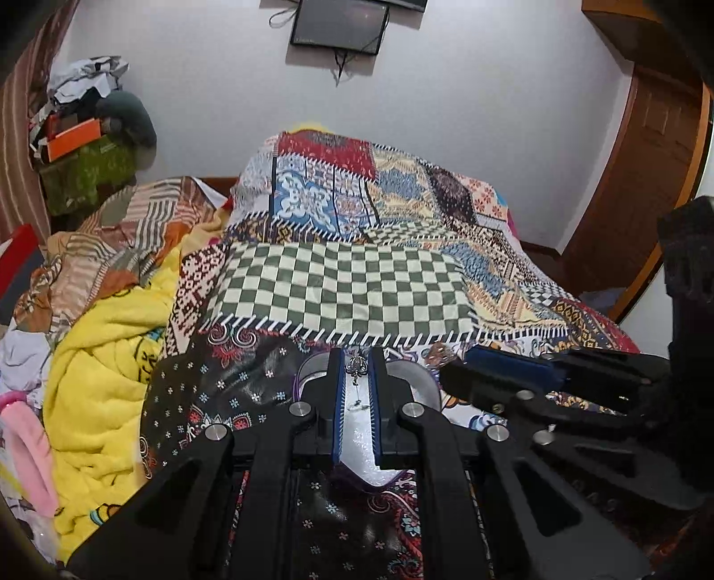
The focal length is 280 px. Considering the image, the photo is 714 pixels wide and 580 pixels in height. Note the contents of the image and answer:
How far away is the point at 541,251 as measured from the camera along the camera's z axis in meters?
1.979

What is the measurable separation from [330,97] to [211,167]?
0.719m

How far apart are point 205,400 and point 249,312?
0.084 meters

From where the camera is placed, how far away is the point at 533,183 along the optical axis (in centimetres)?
152.9

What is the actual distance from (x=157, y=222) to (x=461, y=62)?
1.515 meters

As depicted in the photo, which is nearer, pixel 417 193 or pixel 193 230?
pixel 193 230

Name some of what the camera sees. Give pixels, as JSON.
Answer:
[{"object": "white-lined jewelry case", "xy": [414, 379]}, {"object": "yellow fleecy blanket", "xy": [106, 357]}, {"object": "small silvery ornament", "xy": [355, 366]}, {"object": "dark screen", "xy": [338, 22]}]

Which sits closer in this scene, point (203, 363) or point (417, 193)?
point (203, 363)

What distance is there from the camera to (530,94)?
1.083 metres

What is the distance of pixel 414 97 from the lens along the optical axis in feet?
3.693

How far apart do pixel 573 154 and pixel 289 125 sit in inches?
75.44

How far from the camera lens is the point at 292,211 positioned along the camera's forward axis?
0.427 meters

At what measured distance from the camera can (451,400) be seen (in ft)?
0.677

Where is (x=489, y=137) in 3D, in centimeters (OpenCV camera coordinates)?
(76.7, -87.6, 129.8)

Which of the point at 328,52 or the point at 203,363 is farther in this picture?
the point at 328,52

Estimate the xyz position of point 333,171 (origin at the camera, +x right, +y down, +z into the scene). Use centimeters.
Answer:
(-5.4, -25.0, 55.5)

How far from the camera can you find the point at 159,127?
968 millimetres

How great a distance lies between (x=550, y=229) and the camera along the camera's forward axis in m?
1.847
